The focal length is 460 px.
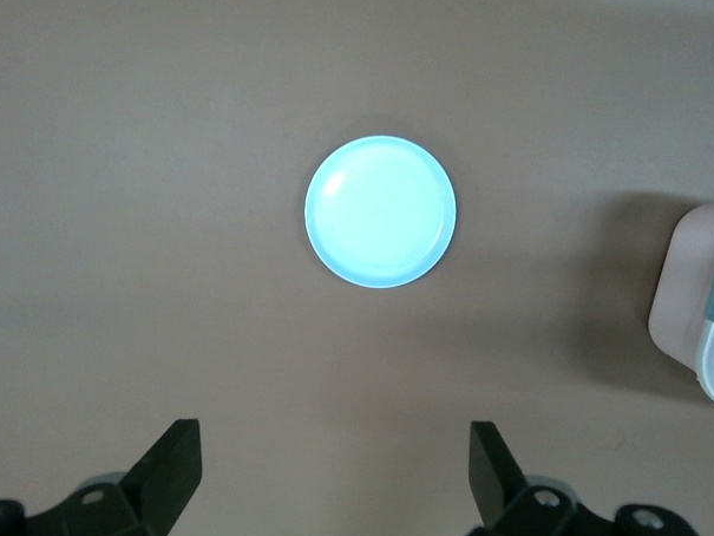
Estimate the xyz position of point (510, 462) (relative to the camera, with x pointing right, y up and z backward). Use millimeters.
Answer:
(41, -52, -121)

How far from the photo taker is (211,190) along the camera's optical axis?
1.932ft

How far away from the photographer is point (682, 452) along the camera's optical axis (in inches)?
23.95

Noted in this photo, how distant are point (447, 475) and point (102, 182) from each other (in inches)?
23.86

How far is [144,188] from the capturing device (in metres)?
0.592

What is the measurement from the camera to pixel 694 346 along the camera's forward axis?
1.558 feet

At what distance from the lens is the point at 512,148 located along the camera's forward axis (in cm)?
56.6

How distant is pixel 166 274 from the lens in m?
0.606

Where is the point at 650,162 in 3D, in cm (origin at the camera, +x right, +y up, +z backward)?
(36.6, 13.2, -56.1)

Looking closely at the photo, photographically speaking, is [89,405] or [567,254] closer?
[567,254]

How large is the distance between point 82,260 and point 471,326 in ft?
1.714

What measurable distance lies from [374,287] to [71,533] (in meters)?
0.489

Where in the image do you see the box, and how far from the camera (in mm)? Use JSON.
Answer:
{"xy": [698, 316], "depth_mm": 471}

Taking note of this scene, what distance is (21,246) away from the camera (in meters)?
0.609

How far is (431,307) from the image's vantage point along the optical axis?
0.597 metres

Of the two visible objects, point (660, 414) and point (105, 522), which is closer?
point (105, 522)

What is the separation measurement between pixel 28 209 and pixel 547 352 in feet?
2.320

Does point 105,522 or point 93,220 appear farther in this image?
point 93,220
